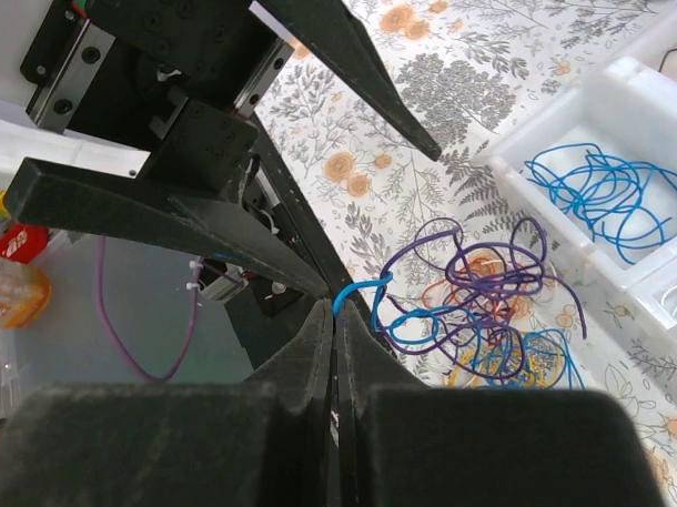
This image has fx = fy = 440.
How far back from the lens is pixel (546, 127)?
Approx. 15.4 inches.
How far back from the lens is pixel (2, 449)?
Approx. 1.2 inches.
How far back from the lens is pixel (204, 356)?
Approx. 20.3 inches.
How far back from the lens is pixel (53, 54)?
Approx. 5.4 inches.
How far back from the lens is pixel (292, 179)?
Approx. 21.8 inches.
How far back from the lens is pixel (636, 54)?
Approx. 14.6 inches.
